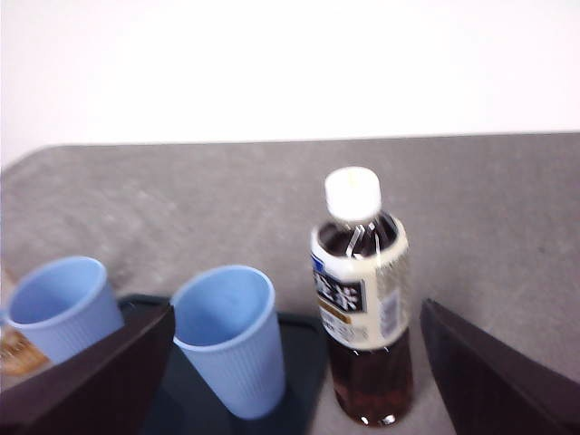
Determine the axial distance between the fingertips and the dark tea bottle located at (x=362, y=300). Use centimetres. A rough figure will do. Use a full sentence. Moving straight along its axis, the tool tip reaches the level of the dark tea bottle located at (x=362, y=300) after 10 centimetres.
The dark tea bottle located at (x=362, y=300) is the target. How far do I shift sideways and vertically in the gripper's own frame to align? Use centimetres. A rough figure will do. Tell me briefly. You'd move 4 centimetres right and 6 centimetres down.
